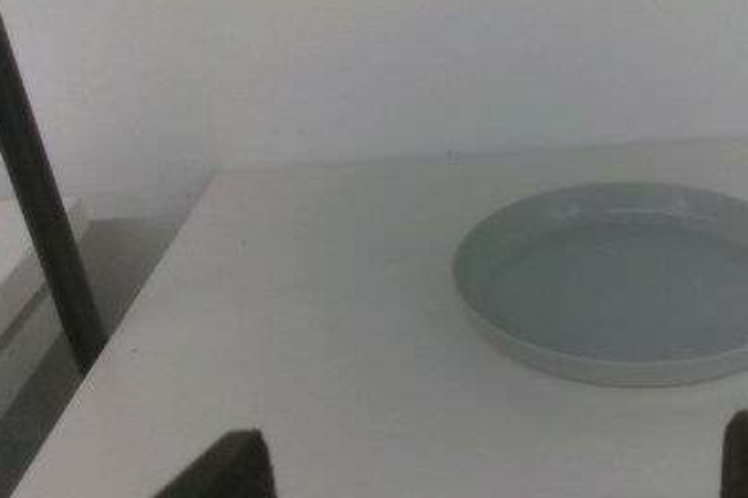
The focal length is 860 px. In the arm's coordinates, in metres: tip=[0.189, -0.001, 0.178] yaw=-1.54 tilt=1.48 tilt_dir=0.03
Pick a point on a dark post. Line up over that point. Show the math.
Dark post: at (10, 139)
Spot straight below the gripper: below the picture
Error right in the picture ≈ -0.217 m
Error up in the picture ≈ 0.289 m
Picture right, in the arm's axes = (cos(yaw), sin(yaw)) = (cos(-1.54), sin(-1.54)) = (0.031, -1.000)
Picture up, in the arm's axes = (-sin(yaw), cos(yaw)) = (1.000, 0.031)
Move = error right × picture right + error up × picture up = -0.217 × (0.031, -1.000) + 0.289 × (1.000, 0.031) = (0.282, 0.226) m
New position = tip + move = (0.189, -0.001) + (0.282, 0.226) = (0.471, 0.225) m
Length of the move = √(0.282² + 0.226²) = 0.361 m
Lined up before moving (within 0.02 m)? 0.361 ≥ 0.02, so no
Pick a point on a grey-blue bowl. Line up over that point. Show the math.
Grey-blue bowl: at (639, 279)
Spot straight below the gripper: below the picture
Error right in the picture ≈ 0.079 m
Error up in the picture ≈ 0.314 m
Picture right, in the arm's axes = (cos(yaw), sin(yaw)) = (cos(-1.54), sin(-1.54)) = (0.031, -1.000)
Picture up, in the arm's axes = (-sin(yaw), cos(yaw)) = (1.000, 0.031)
Move = error right × picture right + error up × picture up = 0.079 × (0.031, -1.000) + 0.314 × (1.000, 0.031) = (0.316, -0.069) m
New position = tip + move = (0.189, -0.001) + (0.316, -0.069) = (0.505, -0.070) m
Length of the move = √(0.316² + (-0.069)²) = 0.323 m
Lined up before moving (within 0.02 m)? 0.323 ≥ 0.02, so no
